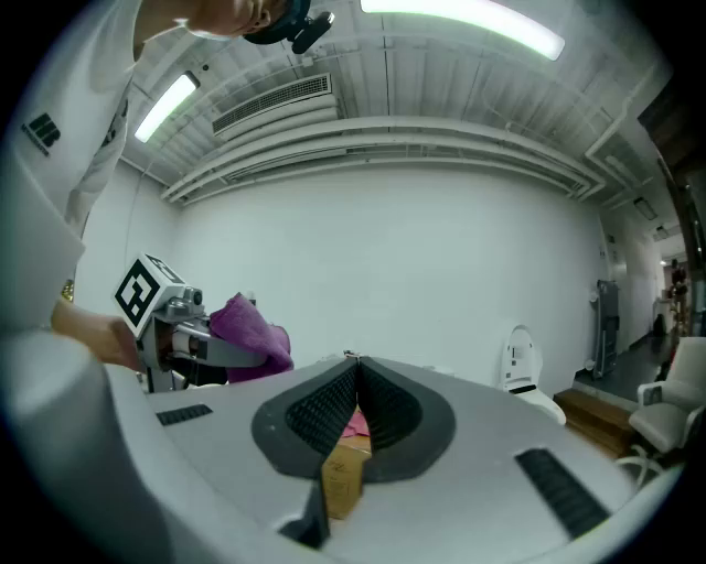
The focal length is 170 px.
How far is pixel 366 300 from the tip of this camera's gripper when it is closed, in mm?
1287

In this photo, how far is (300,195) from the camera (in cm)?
167.1

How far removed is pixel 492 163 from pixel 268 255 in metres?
2.49

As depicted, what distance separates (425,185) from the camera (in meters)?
1.45

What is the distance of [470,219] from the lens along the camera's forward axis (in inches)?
52.30

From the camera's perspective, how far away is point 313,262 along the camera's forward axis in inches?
59.64

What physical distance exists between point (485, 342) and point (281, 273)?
6.453 ft

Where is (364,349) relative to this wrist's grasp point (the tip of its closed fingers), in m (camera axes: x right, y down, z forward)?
(0.081, 0.559, 1.213)

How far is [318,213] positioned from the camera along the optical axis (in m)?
1.59

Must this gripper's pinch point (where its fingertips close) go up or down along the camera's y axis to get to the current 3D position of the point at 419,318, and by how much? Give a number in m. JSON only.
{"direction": "down", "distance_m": 0.292}

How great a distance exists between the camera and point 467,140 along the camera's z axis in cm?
105.1

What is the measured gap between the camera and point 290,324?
1461 millimetres

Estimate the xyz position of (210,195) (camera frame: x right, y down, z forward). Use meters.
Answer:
(-2.202, -1.230, 1.886)

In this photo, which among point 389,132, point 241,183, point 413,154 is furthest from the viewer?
point 241,183

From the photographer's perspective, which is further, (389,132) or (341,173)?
(341,173)

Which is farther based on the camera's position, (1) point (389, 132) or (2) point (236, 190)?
(2) point (236, 190)

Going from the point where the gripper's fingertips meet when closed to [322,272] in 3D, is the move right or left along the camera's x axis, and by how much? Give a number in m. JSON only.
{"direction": "left", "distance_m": 0.292}

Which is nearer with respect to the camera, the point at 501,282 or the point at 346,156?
the point at 501,282

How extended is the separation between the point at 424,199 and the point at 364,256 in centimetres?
79.1

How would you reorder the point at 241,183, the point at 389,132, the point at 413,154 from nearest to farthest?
the point at 389,132, the point at 413,154, the point at 241,183

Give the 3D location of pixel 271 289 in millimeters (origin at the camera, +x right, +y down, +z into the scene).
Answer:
(-834, 125, 1551)

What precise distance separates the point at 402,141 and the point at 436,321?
1569mm

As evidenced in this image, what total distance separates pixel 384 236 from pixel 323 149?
44.18 inches

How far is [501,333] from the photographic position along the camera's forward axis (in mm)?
1131

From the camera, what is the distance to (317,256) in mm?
1519

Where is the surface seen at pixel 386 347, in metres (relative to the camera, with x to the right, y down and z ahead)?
(0.254, 0.584, 1.292)

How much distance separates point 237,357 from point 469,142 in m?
1.92
